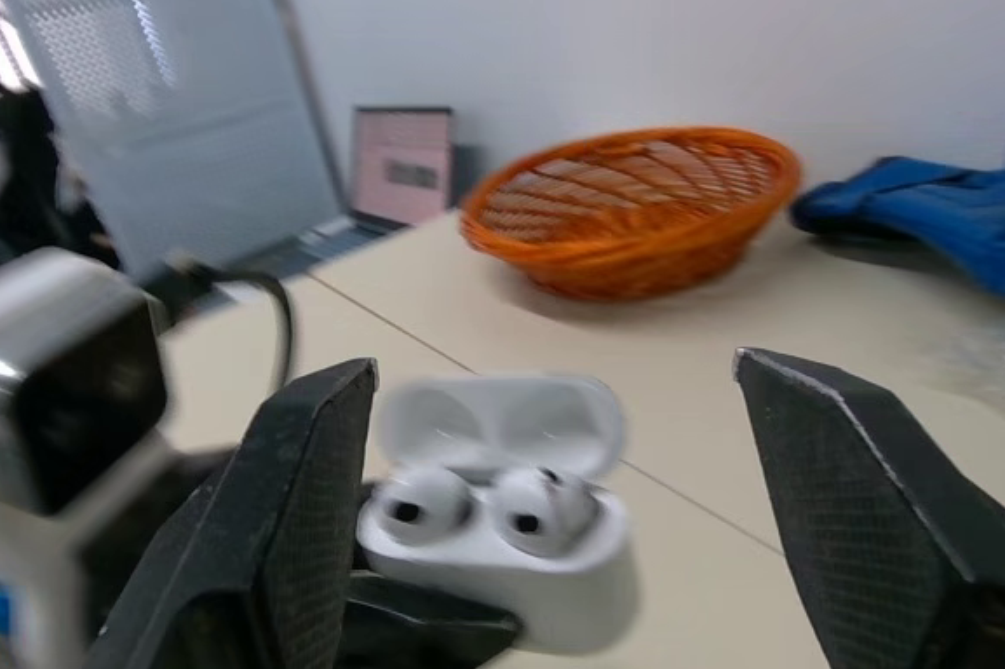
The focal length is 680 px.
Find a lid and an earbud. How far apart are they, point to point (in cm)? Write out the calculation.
Lid: at (478, 427), depth ~ 15.0 cm
Earbud: at (544, 507), depth ~ 12.8 cm
Gap in the image plane ~ 1.8 cm
Depth gap = 15.0 - 12.8 = 2.2 cm
Distance = sqrt(gap in the image plane**2 + depth gap**2) = sqrt(1.8**2 + 2.2**2) = 2.8 cm
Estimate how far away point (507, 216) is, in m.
0.646
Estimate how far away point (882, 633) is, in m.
0.066
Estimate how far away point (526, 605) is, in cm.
13.3
